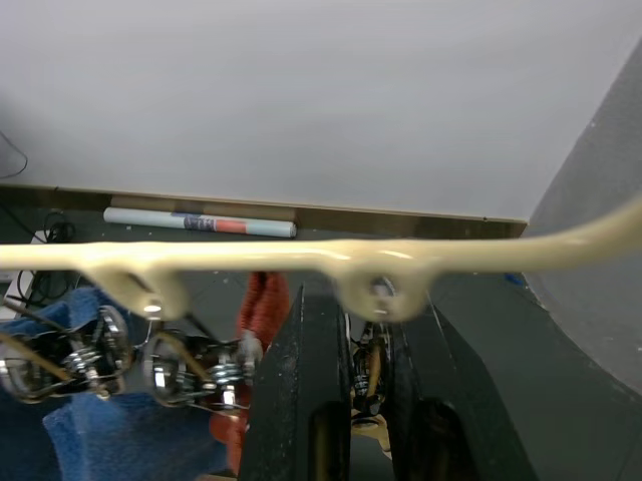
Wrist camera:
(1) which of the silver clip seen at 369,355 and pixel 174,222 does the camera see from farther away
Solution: The more distant is pixel 174,222.
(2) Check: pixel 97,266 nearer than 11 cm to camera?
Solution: yes
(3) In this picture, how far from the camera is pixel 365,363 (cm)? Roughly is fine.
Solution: 8 cm or so.
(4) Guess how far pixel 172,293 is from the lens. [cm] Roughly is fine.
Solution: Close to 8 cm.
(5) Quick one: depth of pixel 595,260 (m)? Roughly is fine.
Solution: Around 0.08 m.
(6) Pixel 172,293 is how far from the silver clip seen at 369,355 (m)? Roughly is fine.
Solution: About 0.04 m apart.
